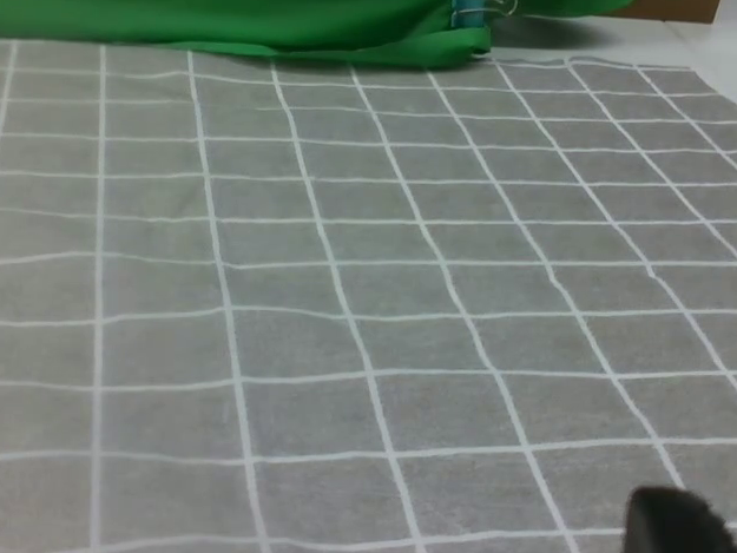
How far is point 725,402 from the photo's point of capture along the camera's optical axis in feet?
1.211

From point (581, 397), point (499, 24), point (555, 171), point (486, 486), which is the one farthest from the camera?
point (499, 24)

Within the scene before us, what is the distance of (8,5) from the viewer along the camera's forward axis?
57.9 centimetres

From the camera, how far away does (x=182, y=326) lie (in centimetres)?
37.6

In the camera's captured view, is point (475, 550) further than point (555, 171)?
No

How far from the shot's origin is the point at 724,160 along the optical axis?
54.2cm

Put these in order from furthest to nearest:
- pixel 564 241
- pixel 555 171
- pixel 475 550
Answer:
pixel 555 171 → pixel 564 241 → pixel 475 550

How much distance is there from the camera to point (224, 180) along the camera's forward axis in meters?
0.469

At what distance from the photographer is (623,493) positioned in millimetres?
324

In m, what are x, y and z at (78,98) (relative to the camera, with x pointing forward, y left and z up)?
(0.526, 0.141, 0.087)

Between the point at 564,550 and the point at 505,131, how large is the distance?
287 millimetres

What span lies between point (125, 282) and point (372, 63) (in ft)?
0.851

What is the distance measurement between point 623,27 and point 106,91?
1.147ft

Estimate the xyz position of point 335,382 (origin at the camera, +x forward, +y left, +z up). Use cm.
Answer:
(35.7, 1.1, -3.6)

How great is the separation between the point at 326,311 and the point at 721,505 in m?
0.152

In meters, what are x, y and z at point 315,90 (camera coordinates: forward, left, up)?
(0.565, 0.028, 0.098)

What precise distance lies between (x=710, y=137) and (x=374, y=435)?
0.318 metres

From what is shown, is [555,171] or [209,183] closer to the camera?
[209,183]

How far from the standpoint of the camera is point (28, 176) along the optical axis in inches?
17.93

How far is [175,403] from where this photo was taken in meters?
0.340

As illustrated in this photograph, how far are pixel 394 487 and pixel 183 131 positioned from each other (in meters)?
0.250

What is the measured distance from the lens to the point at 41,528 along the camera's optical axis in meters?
0.290

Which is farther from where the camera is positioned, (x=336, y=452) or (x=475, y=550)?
(x=336, y=452)
